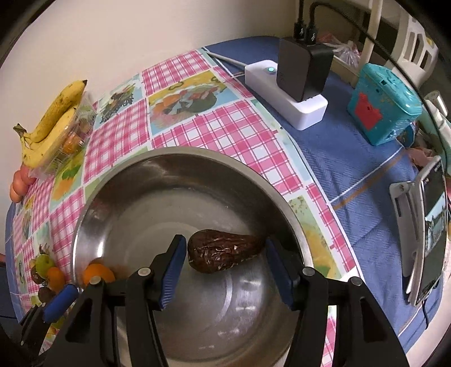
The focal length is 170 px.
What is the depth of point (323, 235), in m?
0.134
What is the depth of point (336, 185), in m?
0.143
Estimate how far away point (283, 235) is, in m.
0.117
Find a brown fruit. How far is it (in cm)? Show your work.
Position in the image: (213, 250)
Edge pixels: (222, 270), (227, 232)
Size in pixels = sqrt((227 - 222)^2 + (270 - 232)^2) = 38 px
Real size: about 2.7 cm
Distance = focal length * real size / size in pixels = 170 * 2.7 / 38 = 12.1 cm
